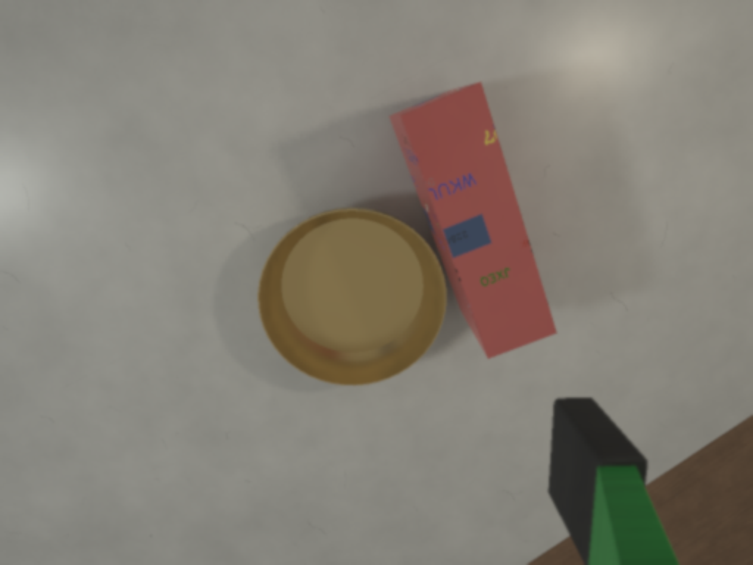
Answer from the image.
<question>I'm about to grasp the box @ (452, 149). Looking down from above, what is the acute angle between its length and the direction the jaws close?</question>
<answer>70 deg</answer>
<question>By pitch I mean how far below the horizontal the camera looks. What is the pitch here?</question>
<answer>71 deg</answer>
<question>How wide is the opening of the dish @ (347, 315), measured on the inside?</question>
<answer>5 in</answer>
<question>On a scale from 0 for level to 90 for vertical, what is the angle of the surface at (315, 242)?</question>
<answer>0 deg</answer>
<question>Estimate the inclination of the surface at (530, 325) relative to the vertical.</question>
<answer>90 deg</answer>
